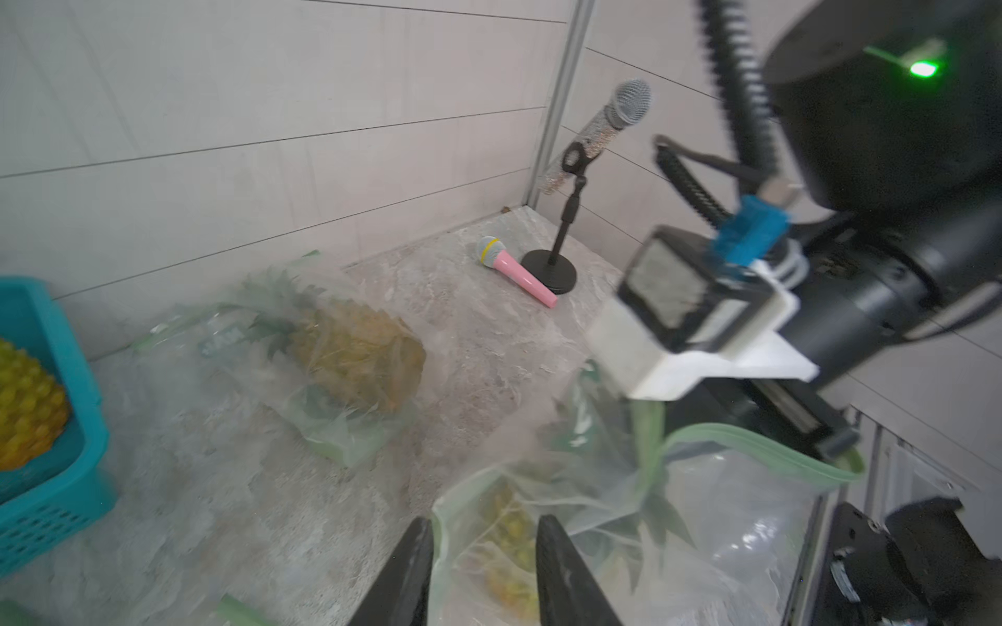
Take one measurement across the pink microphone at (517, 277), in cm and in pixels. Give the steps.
Physical span ≈ 16.5 cm
Edges: (480, 241), (547, 306)
Apparent span = sqrt((547 - 480)^2 + (306 - 241)^2) = 93 px
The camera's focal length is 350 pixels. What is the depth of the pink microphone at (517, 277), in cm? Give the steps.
Depth = focal length * physical span / apparent span = 350 * 16.5 / 93 = 62.1 cm
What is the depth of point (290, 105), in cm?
42.4
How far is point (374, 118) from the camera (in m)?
0.502
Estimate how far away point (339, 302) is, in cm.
40.2
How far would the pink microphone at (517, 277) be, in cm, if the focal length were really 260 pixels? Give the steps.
Depth = focal length * physical span / apparent span = 260 * 16.5 / 93 = 46.1 cm
